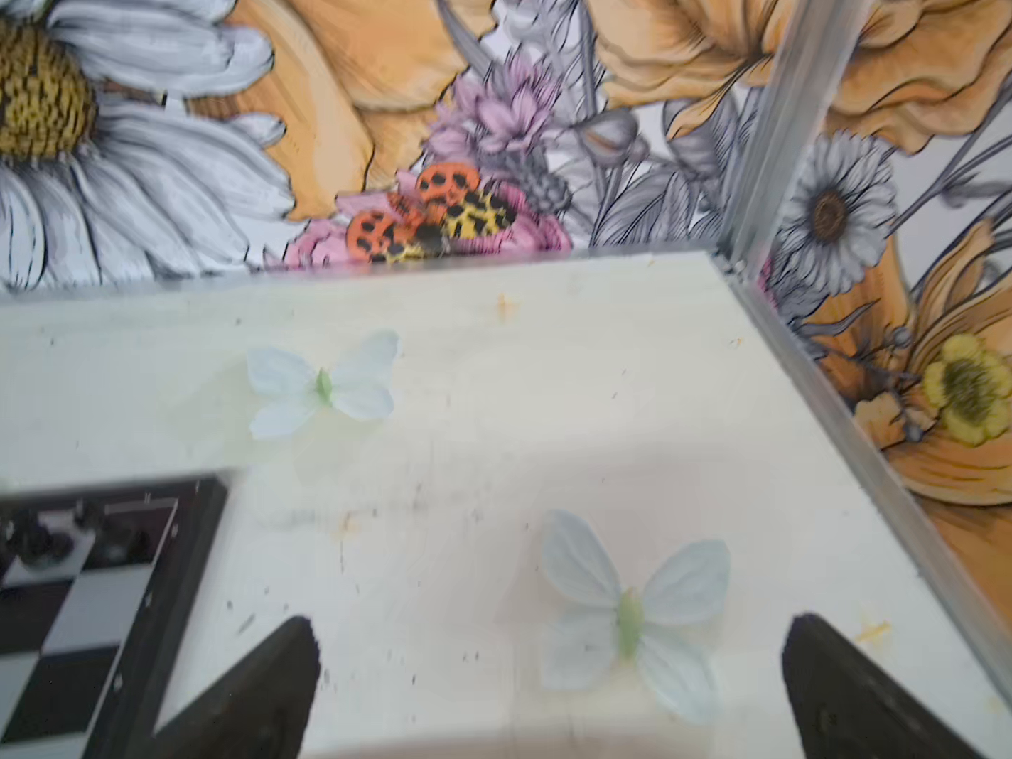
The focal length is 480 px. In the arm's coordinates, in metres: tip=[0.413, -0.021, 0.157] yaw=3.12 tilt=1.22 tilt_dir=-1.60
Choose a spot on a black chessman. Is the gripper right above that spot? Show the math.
Black chessman: at (41, 546)
Going straight down, the gripper lands at: (536, 754)
Error right in the picture ~ -0.236 m
Error up in the picture ~ 0.071 m
Picture right, in the arm's axes = (cos(yaw), sin(yaw)) = (cos(3.12), sin(3.12)) = (-1.000, 0.022)
Picture up, in the arm's axes = (-sin(yaw), cos(yaw)) = (-0.022, -1.000)
Move = error right * picture right + error up * picture up = -0.236 * (-1.000, 0.022) + 0.071 * (-0.022, -1.000) = (0.234, -0.076) m
Target = tip + move = (0.413, -0.021) + (0.234, -0.076) = (0.647, -0.097) m
Distance to move = sqrt(0.234**2 + (-0.076)**2) = 0.246 m
Lined up (within 0.02 m)? 0.246 >= 0.02, so no
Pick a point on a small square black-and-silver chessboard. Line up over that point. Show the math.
Small square black-and-silver chessboard: at (36, 686)
Going straight down, the gripper lands at: (536, 754)
Error right in the picture ~ -0.210 m
Error up in the picture ~ 0.020 m
Picture right, in the arm's axes = (cos(yaw), sin(yaw)) = (cos(3.12), sin(3.12)) = (-1.000, 0.022)
Picture up, in the arm's axes = (-sin(yaw), cos(yaw)) = (-0.022, -1.000)
Move = error right * picture right + error up * picture up = -0.210 * (-1.000, 0.022) + 0.020 * (-0.022, -1.000) = (0.210, -0.025) m
Target = tip + move = (0.413, -0.021) + (0.210, -0.025) = (0.623, -0.046) m
Distance to move = sqrt(0.210**2 + (-0.025)**2) = 0.211 m
Lined up before the move (within 0.02 m)? 0.211 >= 0.02, so no
